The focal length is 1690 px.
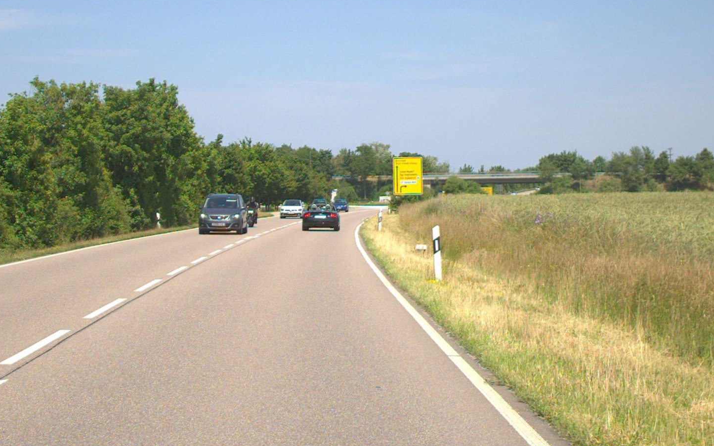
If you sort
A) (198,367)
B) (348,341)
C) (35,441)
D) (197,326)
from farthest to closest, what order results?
(197,326) → (348,341) → (198,367) → (35,441)

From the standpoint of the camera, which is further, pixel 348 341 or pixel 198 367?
pixel 348 341

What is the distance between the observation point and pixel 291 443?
10.4 metres

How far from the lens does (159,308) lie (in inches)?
882

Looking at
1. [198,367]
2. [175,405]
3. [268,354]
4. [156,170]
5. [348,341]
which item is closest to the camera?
[175,405]

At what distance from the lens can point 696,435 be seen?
10646mm

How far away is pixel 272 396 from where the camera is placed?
12.8m

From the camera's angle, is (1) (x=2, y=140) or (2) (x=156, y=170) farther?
(2) (x=156, y=170)

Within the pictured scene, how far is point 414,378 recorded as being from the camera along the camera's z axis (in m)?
14.3

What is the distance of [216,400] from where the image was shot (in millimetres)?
12661

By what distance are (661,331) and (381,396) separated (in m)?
7.17

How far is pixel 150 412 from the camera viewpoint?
1184 cm

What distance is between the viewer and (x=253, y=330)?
1903cm

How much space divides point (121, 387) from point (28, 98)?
174 feet

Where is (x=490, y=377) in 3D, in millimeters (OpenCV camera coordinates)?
(1143, 1315, 14530)

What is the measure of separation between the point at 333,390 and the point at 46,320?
751 centimetres

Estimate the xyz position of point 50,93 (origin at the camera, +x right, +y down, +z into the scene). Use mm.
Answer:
(-11914, -4984, 65407)

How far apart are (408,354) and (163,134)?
208ft

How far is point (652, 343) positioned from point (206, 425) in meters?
8.22

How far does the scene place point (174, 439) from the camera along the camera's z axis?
10.6 meters

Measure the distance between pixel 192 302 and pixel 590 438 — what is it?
13.5 metres

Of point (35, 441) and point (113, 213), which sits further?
point (113, 213)

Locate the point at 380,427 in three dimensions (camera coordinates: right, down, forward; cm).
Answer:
(16, 134, 1120)
